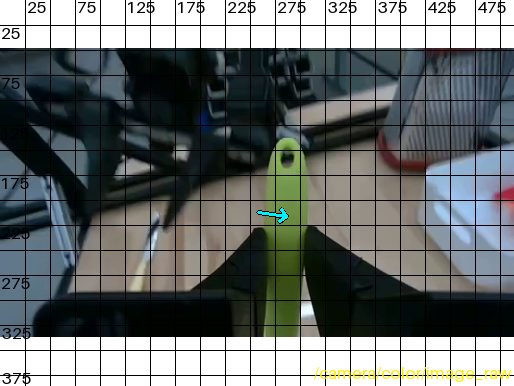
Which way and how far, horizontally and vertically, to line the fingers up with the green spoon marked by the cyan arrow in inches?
right 0.0 in, up 0.5 in
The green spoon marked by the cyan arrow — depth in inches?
3.9 in
